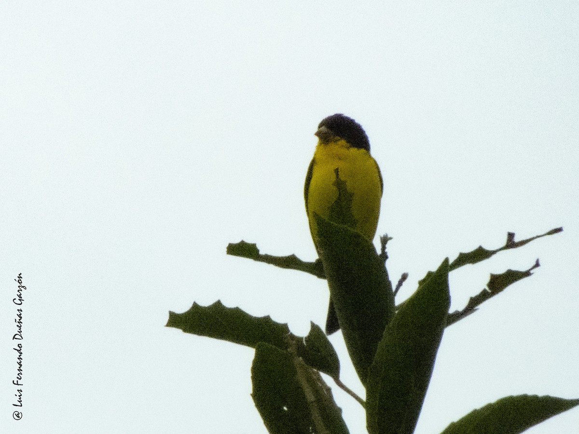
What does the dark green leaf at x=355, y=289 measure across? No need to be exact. 3 cm.
